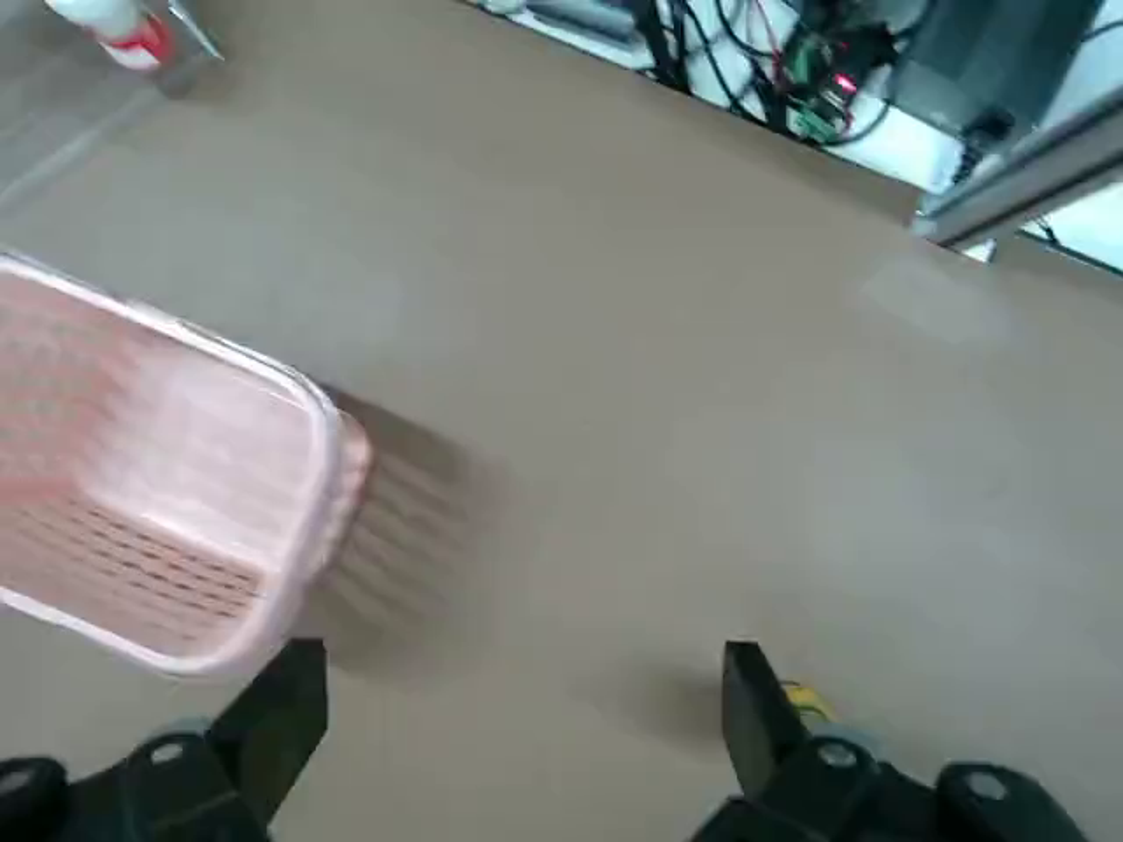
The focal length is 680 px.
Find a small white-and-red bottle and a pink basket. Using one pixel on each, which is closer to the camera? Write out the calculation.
Small white-and-red bottle: at (134, 35), depth ≈ 51.8 cm
Pink basket: at (181, 474), depth ≈ 57.4 cm
Compare the depths: 51.8 < 57.4
Closer to the camera: small white-and-red bottle
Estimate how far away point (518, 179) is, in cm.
58.6
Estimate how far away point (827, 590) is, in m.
0.580
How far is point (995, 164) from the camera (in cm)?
49.1
